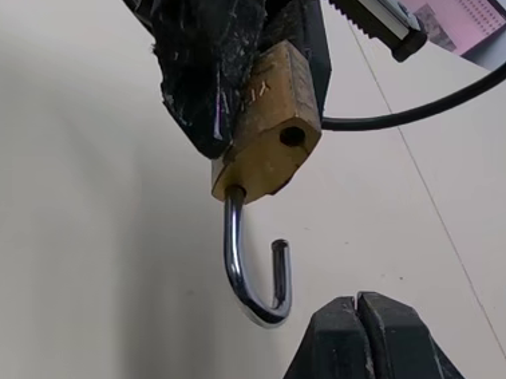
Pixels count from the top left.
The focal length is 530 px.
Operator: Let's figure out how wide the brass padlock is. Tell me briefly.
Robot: Best guess: 16 mm.
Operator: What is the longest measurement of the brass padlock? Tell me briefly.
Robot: Estimated 33 mm.
